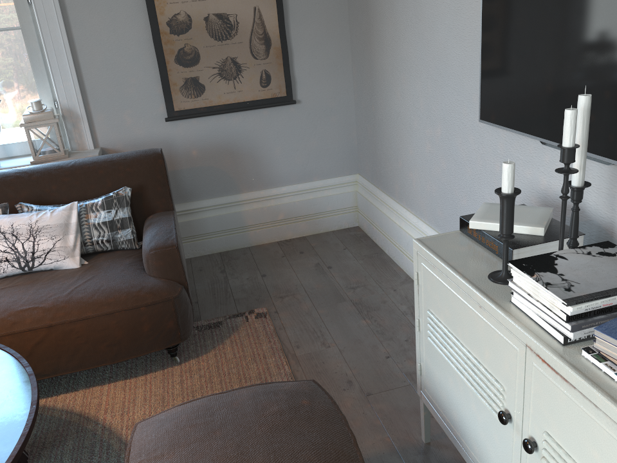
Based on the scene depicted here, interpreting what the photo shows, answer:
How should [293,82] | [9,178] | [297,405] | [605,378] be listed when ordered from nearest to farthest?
[605,378]
[297,405]
[9,178]
[293,82]

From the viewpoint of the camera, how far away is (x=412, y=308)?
9.20 ft

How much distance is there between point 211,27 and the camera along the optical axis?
324 centimetres

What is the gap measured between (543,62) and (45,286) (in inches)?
81.8

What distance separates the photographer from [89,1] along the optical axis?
308 cm

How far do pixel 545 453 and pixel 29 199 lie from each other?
248 cm

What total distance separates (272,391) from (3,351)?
921 mm

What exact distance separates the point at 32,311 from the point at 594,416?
204 centimetres

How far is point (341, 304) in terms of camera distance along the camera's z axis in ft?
9.54

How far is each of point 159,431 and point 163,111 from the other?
89.4 inches

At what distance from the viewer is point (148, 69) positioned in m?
3.27

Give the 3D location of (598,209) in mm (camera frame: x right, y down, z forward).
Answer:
(847, -64, 1658)

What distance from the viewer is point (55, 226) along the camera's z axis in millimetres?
2539

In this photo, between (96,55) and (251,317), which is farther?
(96,55)

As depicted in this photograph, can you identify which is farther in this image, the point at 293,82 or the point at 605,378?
the point at 293,82

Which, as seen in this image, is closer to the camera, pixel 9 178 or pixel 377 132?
pixel 9 178

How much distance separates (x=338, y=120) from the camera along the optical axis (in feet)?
12.0

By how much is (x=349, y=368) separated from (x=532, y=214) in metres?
1.12

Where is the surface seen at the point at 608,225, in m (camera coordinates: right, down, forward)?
(0.86, -0.02, 1.63)

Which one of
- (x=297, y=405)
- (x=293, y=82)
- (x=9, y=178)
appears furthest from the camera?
(x=293, y=82)

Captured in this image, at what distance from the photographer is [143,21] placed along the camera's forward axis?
3176mm

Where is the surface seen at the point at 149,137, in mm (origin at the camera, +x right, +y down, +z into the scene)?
(-941, -556, 3392)

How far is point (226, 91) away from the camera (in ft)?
11.1
